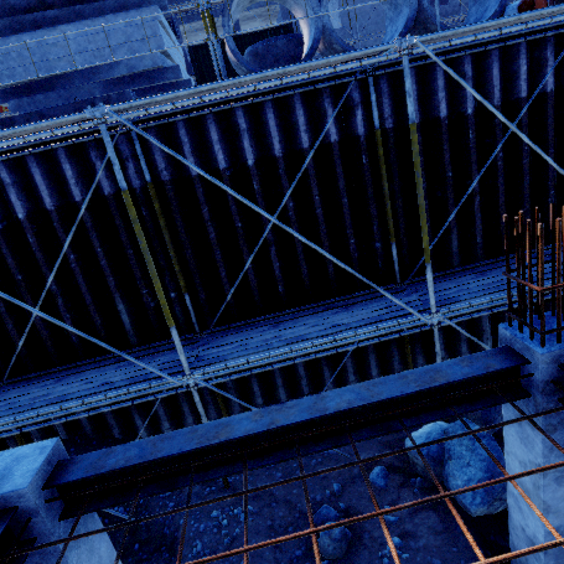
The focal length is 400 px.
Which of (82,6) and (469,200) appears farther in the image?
(82,6)

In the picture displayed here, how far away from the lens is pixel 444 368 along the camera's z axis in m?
3.69

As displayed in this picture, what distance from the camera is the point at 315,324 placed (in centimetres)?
697

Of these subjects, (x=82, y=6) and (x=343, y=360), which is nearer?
(x=343, y=360)

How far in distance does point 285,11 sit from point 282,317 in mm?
27130

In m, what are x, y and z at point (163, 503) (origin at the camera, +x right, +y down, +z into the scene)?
(-2.07, 3.88, 7.02)

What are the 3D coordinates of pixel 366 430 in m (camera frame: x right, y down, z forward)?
(0.79, 1.38, 3.68)

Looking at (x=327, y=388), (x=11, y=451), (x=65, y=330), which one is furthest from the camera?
(x=327, y=388)

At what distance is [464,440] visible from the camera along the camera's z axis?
5.92m

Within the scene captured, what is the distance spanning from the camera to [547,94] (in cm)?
699

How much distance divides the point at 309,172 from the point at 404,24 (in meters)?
3.13

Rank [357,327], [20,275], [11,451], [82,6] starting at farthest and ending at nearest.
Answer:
[82,6] > [20,275] > [357,327] > [11,451]

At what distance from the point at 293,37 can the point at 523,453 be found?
9.34m

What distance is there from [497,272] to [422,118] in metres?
3.14

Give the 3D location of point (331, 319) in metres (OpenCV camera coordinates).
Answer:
(0.88, 0.65, 7.00)

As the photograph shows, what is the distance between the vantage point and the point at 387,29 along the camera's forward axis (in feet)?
26.0

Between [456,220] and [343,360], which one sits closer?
[456,220]

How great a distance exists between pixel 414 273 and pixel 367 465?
3.62 metres

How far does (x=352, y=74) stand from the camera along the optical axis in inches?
260

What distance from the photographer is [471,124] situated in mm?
7024

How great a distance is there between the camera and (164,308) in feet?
19.1

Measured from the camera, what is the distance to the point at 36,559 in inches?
138

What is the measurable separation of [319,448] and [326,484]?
355cm
